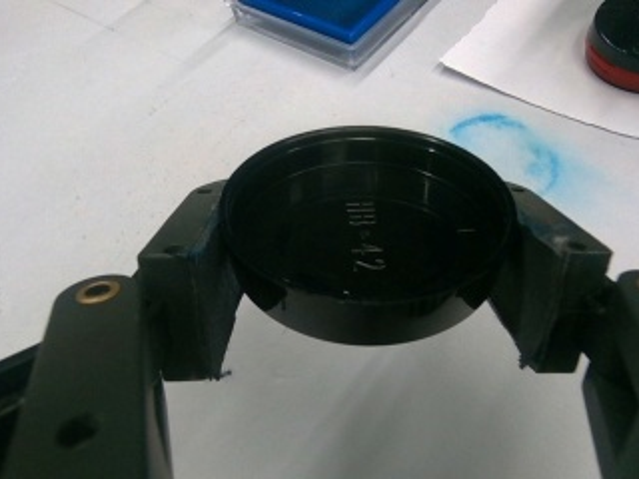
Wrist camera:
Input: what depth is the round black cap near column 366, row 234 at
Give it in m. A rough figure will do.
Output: 0.10 m.
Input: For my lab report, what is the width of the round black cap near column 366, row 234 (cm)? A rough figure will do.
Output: 6 cm.
